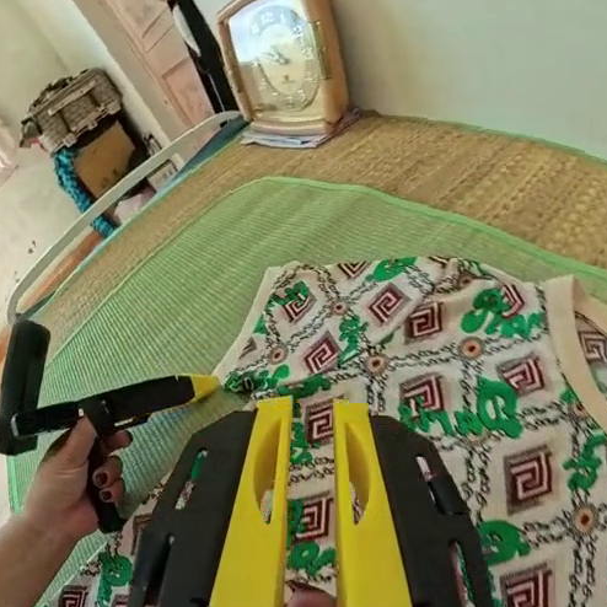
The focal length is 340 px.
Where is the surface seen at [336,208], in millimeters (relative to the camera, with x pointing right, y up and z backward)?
(43, 133, -480)

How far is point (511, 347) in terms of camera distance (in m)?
0.252

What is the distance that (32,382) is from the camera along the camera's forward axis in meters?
0.244

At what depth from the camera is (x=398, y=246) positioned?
38.6 cm

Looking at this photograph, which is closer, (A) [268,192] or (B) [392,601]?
(B) [392,601]

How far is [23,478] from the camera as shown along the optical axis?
374 mm

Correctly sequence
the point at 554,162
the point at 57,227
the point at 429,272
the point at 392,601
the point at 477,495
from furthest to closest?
the point at 57,227 > the point at 554,162 > the point at 429,272 > the point at 477,495 > the point at 392,601

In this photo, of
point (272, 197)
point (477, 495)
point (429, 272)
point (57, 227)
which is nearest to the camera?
point (477, 495)

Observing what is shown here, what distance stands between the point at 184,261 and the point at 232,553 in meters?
0.546

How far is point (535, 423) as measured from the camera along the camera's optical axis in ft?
0.660

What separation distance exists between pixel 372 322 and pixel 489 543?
0.689 feet

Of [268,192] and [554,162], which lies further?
[268,192]

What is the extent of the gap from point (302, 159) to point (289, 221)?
0.701 feet

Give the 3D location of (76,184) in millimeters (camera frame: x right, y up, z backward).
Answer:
(-1292, 783, -1789)

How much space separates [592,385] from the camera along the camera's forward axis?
20.1 cm

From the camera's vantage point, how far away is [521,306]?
266 mm

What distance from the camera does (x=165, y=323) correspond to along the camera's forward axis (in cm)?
46.4

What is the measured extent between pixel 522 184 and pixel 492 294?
0.212 meters

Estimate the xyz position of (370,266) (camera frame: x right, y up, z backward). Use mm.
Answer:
(70, 42, -371)

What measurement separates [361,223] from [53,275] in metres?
2.585

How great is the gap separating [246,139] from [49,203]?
6.799ft

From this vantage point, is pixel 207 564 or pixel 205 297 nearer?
pixel 207 564

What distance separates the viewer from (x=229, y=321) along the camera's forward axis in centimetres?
40.9
